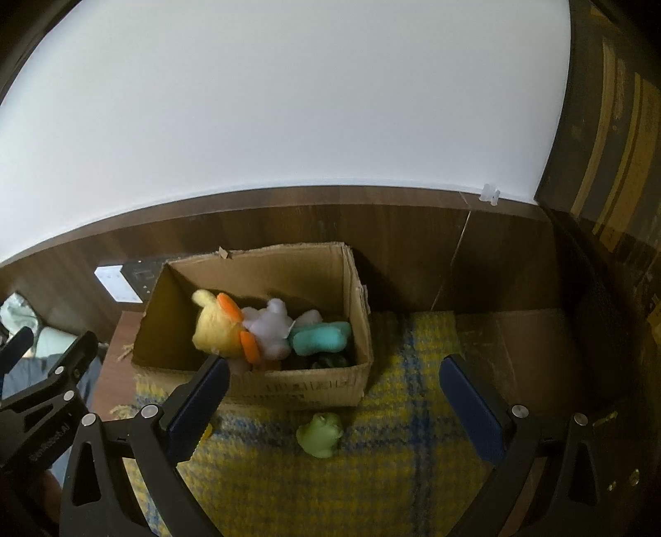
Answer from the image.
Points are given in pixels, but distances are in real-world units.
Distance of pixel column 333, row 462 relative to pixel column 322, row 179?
About 326 mm
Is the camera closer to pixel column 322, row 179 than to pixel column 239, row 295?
Yes
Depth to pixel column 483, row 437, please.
About 63 mm
